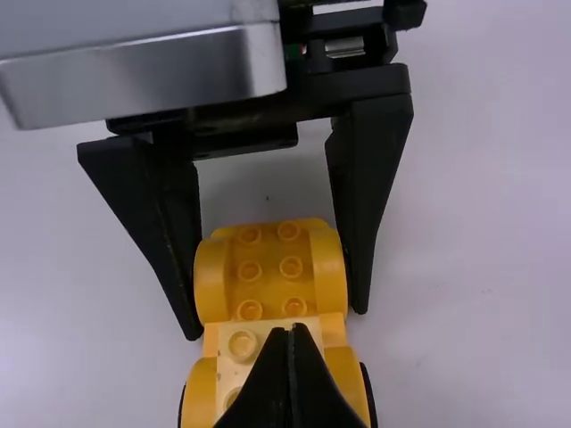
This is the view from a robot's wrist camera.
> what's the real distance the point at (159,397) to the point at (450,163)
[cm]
16.6cm.
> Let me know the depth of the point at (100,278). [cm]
15.8cm.
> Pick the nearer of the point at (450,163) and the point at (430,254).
The point at (430,254).
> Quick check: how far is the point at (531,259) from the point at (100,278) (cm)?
18.8cm.
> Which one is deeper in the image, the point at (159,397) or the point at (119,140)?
The point at (159,397).
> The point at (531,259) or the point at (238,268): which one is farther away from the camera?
The point at (531,259).
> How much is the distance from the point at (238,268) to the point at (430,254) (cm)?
8.3cm.
